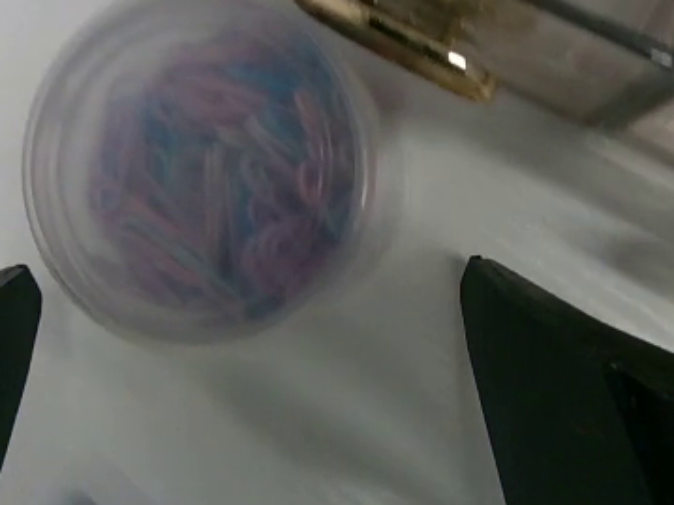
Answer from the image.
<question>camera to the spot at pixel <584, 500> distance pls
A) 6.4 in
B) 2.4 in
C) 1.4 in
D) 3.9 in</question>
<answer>D) 3.9 in</answer>
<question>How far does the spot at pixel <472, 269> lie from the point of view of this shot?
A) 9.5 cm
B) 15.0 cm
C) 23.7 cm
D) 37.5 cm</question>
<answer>B) 15.0 cm</answer>
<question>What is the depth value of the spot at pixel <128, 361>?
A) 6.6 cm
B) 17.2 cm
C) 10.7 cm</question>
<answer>B) 17.2 cm</answer>
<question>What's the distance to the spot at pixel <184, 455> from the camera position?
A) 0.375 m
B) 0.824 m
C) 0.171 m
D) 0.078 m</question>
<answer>C) 0.171 m</answer>
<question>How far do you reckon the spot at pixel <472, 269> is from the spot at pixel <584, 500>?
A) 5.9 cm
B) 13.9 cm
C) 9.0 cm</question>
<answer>A) 5.9 cm</answer>
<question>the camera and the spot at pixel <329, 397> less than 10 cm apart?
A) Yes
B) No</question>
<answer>B) No</answer>
